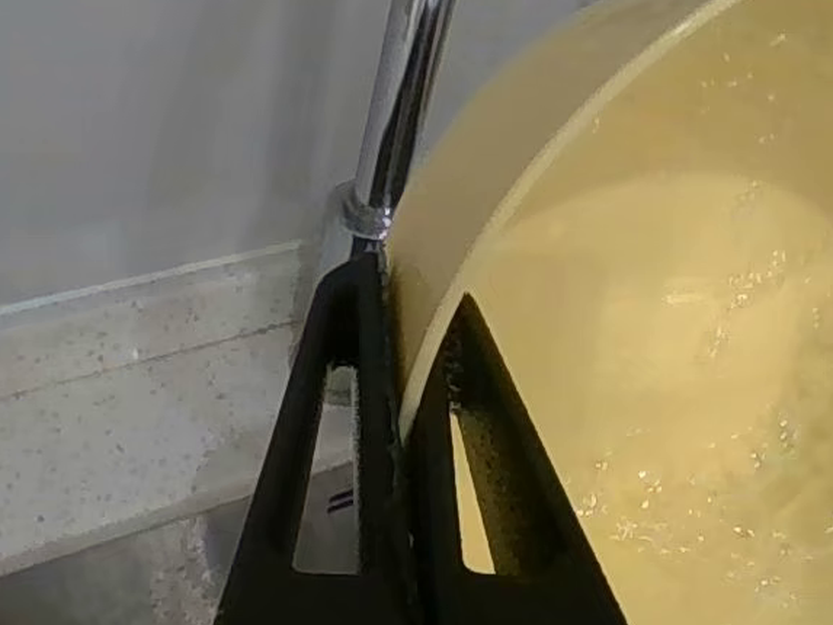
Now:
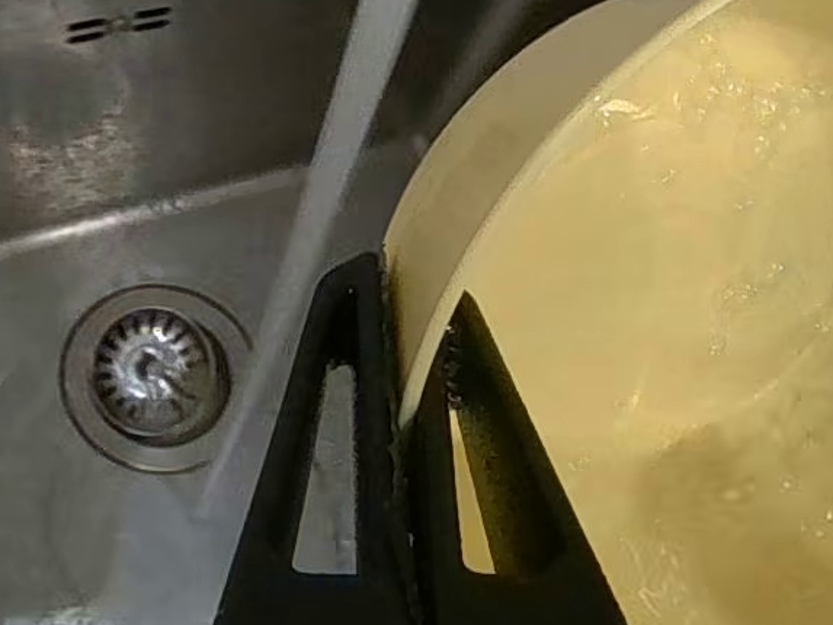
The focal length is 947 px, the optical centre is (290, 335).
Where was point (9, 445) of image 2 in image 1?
out of view
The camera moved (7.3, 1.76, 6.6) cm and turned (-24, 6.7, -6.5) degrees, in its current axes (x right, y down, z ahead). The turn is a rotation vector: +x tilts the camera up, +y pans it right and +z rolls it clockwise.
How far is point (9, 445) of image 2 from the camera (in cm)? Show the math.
In image 1: out of view, so can't triangulate
Depth: about 53.6 cm
